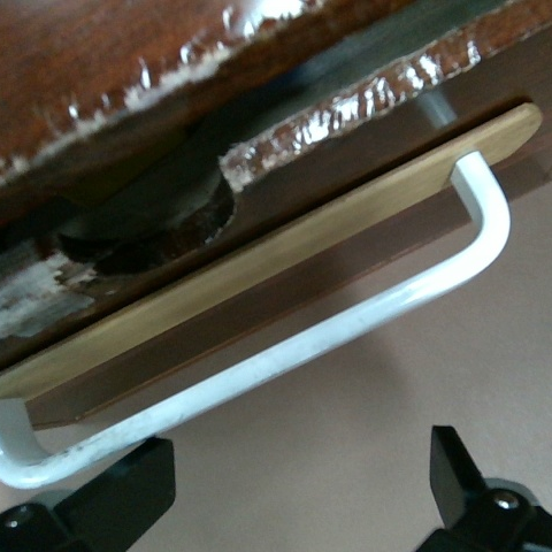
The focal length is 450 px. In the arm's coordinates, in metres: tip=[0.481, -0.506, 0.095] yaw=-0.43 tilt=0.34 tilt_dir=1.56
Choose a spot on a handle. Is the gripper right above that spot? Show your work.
Handle: pixel (300, 346)
Where the gripper would land: (337, 423)
Error right in the image: about 0.011 m (measured in the arm's xy plane; from this camera angle, the point appears left of the landing spot)
Error up in the image: about 0.034 m
Image right, in the arm's axes = (cos(yaw), sin(yaw)) = (cos(-0.43), sin(-0.43)) = (0.909, -0.417)
Image up, in the arm's axes = (-sin(yaw), cos(yaw)) = (0.417, 0.909)
Move = error right * image right + error up * image up = 0.011 * (0.909, -0.417) + 0.034 * (0.417, 0.909) = (0.024, 0.026) m
Goal = tip + move = (0.481, -0.506) + (0.024, 0.026) = (0.505, -0.480) m
Distance to move = sqrt(0.024^2 + 0.026^2) = 0.035 m
Lined up (within 0.02 m)? 0.035 >= 0.02, so no
